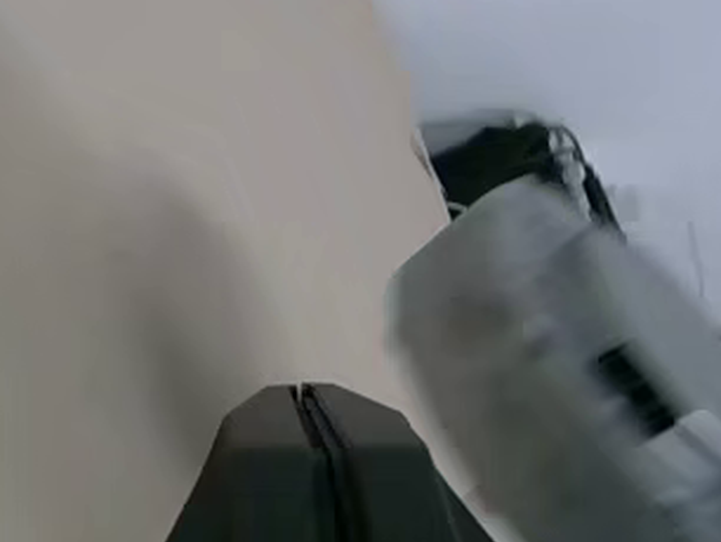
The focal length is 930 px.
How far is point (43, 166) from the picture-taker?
196mm

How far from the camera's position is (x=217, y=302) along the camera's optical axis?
0.259m

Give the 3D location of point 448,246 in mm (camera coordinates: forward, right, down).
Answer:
(145, 13, -3)

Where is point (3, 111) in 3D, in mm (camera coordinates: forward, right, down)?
(188, -74, -34)

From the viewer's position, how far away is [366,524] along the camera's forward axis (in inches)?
2.62

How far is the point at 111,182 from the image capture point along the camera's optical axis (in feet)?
0.735

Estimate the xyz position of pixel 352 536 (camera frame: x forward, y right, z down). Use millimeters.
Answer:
(67, -1, 19)

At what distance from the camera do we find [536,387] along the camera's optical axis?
12.6 centimetres

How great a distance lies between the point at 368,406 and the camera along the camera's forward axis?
0.089m

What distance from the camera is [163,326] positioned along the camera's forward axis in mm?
222

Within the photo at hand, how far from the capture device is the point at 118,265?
0.212m

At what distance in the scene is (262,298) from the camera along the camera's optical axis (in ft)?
0.964
